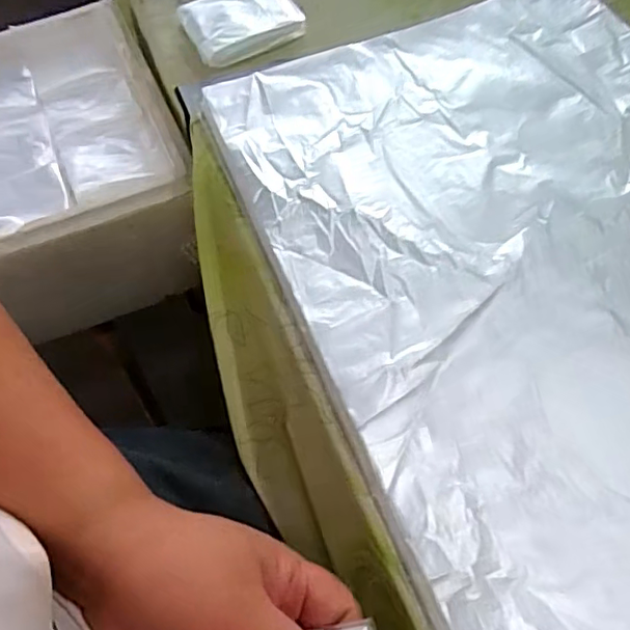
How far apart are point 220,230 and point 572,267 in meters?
0.221

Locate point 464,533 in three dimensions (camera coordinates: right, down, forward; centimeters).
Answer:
(6.9, 10.4, 29.9)

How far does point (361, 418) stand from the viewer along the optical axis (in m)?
0.321

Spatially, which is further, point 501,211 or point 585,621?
point 501,211

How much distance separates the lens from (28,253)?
45.9 centimetres

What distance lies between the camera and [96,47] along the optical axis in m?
0.565

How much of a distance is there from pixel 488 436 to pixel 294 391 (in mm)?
139

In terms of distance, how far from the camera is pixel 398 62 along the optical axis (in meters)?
0.452

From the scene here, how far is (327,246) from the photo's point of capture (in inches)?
14.85

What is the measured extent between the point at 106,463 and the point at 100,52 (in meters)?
0.449

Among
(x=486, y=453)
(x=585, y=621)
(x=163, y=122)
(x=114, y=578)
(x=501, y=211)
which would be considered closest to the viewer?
(x=114, y=578)

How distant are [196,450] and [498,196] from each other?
0.267 m

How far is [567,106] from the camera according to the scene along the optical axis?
1.415ft

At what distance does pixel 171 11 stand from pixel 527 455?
0.445 meters

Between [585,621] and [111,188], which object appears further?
[111,188]

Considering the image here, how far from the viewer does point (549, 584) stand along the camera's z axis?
291mm

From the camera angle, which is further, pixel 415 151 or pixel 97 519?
pixel 415 151

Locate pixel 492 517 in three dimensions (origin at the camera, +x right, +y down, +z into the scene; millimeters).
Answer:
(83, 97, 304)

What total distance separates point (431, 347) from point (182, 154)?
0.285m

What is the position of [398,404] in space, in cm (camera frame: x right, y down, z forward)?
(4.2, 4.7, 32.5)

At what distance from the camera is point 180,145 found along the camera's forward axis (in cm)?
51.0

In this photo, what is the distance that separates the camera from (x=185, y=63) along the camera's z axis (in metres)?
0.489

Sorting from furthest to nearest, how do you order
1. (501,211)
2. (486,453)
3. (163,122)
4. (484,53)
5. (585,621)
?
1. (163,122)
2. (484,53)
3. (501,211)
4. (486,453)
5. (585,621)
